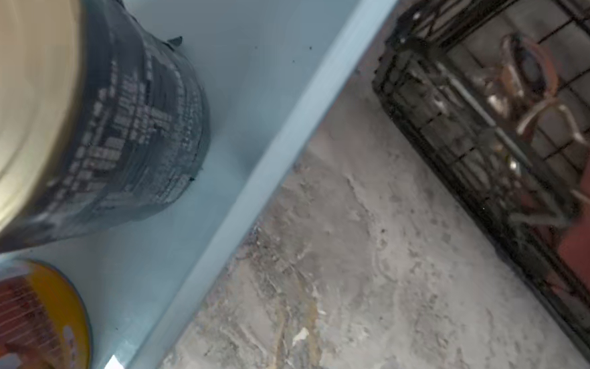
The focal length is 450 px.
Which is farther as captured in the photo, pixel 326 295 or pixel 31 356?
pixel 326 295

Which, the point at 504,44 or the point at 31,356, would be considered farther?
the point at 504,44

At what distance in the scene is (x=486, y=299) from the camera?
0.17 meters

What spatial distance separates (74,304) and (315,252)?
98 millimetres

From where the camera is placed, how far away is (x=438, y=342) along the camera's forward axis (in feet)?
0.56

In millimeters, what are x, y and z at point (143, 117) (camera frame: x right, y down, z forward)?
(-36, -15, 101)

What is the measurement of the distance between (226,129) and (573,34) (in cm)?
11.4

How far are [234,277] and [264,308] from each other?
1.5 cm

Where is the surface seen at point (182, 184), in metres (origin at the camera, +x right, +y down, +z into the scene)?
(-0.043, 0.000, 0.165)

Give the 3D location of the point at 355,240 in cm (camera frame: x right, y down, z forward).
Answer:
(1.9, 1.8, 17.3)

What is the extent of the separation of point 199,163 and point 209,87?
2.9cm

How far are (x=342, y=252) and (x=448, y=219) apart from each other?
3.6cm

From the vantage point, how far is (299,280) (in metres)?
0.17

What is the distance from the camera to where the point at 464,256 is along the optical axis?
0.17m

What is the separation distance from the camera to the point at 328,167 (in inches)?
6.85

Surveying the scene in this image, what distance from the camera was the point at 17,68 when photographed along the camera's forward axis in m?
0.07

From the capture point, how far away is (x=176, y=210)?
0.18 metres

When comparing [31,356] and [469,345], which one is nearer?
[31,356]

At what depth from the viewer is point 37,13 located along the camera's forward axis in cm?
7.0

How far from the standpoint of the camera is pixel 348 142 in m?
0.17
